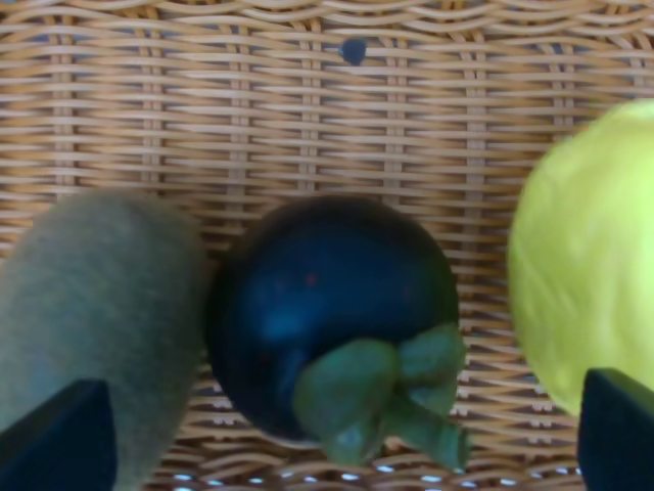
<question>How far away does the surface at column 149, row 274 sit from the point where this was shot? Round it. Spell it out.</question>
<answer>Fourteen centimetres.</answer>
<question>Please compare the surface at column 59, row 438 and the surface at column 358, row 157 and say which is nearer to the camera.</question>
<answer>The surface at column 59, row 438.</answer>
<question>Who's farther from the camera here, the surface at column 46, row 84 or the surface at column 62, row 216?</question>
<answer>The surface at column 46, row 84.</answer>
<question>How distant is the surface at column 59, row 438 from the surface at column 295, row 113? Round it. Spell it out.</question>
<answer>Twelve centimetres.</answer>
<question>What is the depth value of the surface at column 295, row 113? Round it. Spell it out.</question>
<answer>Nineteen centimetres.</answer>
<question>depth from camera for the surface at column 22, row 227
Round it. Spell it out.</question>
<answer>Nineteen centimetres.</answer>
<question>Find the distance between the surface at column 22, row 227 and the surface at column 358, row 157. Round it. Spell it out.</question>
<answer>Ten centimetres.</answer>
